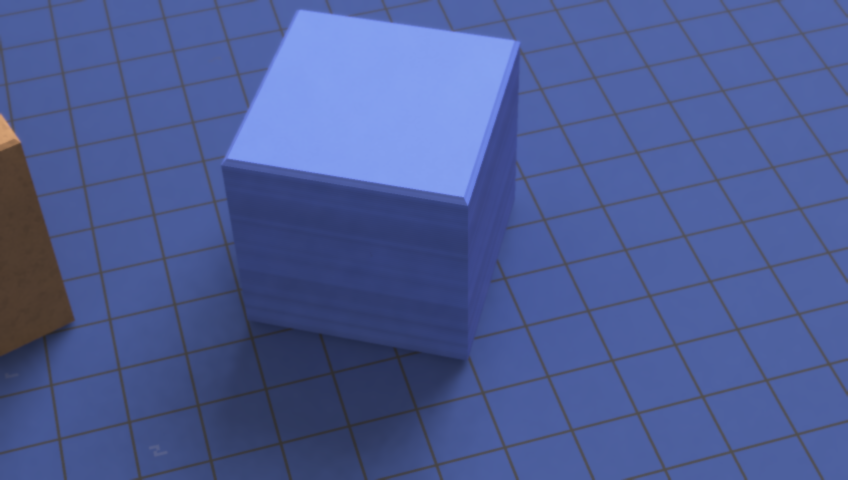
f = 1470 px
Input: At what distance from the camera does the block at pixel (376, 181) appear?
[a] 8in [b] 11in
Output: [b]
Input: How far does the surface at (502, 187) lie from the point of view of this shot?
[a] 19in [b] 13in
Output: [b]
Input: So how far away from us is the surface at (380, 11) in this picture?
[a] 8in [b] 16in [c] 4in [d] 32in
Output: [b]
Input: I want to know how far the surface at (286, 300) is from the camera.
[a] 6in [b] 12in
Output: [b]
Input: Report the depth value at the surface at (240, 107).
[a] 8in [b] 15in
Output: [b]
